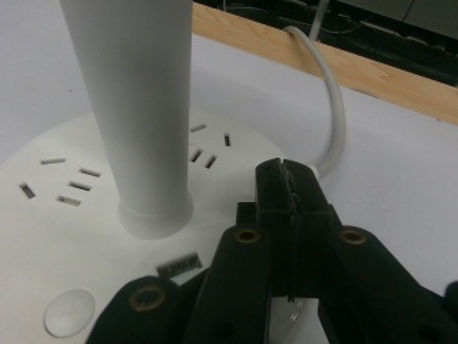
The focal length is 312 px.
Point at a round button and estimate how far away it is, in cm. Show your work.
Position in the image: (70, 313)
Edges: (45, 313), (93, 313)
Span in the image = 93 - 45 = 48 px
Physical span ≈ 1.2 cm
Distance = focal length × physical span / span in the image = 312 × 1.2 / 48 = 7.8 cm
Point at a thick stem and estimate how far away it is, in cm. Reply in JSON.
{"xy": [140, 108], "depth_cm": 6.4}
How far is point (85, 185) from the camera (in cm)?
10.6
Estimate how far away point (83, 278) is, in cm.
8.8
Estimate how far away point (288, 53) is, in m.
0.29
